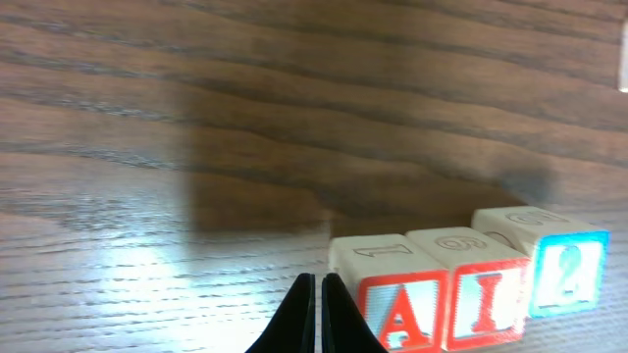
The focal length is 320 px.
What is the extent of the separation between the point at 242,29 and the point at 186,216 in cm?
6.1

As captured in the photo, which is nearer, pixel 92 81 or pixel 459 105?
pixel 92 81

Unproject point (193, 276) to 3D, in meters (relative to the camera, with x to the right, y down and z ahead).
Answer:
(-0.042, 0.034, 0.108)

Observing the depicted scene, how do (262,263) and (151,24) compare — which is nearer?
(151,24)

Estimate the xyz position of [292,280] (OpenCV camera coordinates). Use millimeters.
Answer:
(-8, 38, 116)

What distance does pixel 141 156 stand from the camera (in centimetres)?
9.7

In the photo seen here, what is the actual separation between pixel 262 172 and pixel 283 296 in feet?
0.154

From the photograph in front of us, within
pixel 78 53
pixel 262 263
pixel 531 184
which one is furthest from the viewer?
pixel 531 184

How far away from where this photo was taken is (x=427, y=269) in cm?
9.4

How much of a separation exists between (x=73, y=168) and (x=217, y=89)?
0.159 feet

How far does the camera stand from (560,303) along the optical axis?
107mm

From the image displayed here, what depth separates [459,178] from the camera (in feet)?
0.408

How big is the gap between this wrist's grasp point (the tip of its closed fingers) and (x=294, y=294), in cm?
1.9

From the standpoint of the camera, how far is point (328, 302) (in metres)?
0.074

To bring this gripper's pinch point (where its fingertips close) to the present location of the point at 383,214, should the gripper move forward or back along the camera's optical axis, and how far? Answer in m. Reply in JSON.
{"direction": "forward", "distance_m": 0.024}

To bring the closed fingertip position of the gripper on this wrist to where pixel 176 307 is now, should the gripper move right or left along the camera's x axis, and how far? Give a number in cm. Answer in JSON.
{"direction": "left", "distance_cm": 4.7}

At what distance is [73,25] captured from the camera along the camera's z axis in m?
0.087

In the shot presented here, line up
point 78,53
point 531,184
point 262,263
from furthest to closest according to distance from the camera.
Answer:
point 531,184 > point 262,263 > point 78,53

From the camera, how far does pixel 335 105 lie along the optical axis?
108mm

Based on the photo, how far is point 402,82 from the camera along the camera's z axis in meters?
0.112

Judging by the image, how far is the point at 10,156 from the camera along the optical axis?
90 mm

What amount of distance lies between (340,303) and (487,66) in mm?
102

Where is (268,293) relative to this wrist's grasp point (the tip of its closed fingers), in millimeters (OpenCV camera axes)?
(-16, 8, 20)

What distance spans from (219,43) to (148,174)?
1.80 inches

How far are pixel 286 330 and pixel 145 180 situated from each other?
6.7 centimetres

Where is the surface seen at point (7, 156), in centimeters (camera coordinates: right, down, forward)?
(-8.7, -0.6, 8.9)
